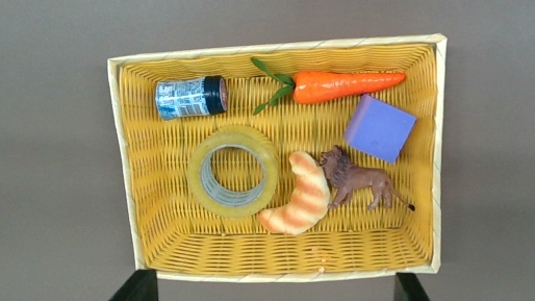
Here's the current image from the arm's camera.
What does the tape at 226,203 measure across? Tell me briefly.
Approximately 10.8 centimeters.
Can you measure the tape at 226,203 to the yellow basket at 182,242? Tell me briefly.
approx 9.9 centimeters
How broad is the yellow basket at 182,242? Tell me briefly.
I'd say 37.8 centimeters.
Depth to the yellow basket at 182,242, please. Tell me briefly.
55.1 centimeters.
depth from camera for the tape at 226,203
Tell me briefly.
Roughly 51.1 centimeters.
